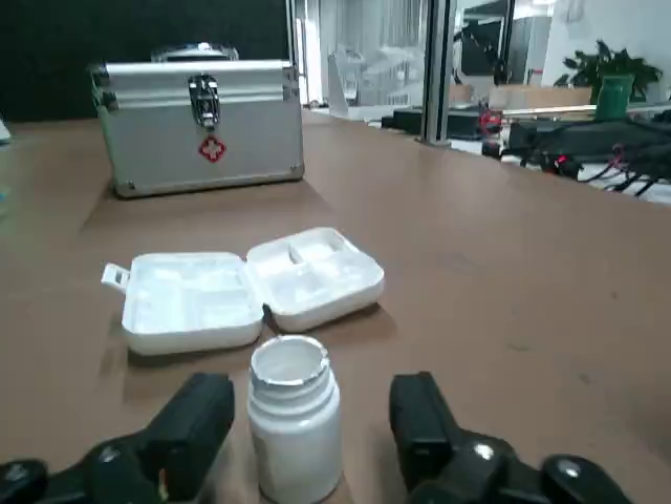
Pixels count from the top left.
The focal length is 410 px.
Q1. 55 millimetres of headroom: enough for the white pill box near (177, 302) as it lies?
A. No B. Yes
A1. B. Yes

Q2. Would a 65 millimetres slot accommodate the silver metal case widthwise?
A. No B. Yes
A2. A. No

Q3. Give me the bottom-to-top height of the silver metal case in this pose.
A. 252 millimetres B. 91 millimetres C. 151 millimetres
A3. C. 151 millimetres

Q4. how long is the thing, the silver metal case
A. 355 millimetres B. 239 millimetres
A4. B. 239 millimetres

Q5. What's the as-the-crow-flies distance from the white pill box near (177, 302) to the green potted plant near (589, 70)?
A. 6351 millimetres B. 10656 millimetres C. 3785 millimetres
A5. C. 3785 millimetres

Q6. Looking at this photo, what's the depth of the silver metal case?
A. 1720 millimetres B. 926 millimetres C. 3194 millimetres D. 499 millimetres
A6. D. 499 millimetres

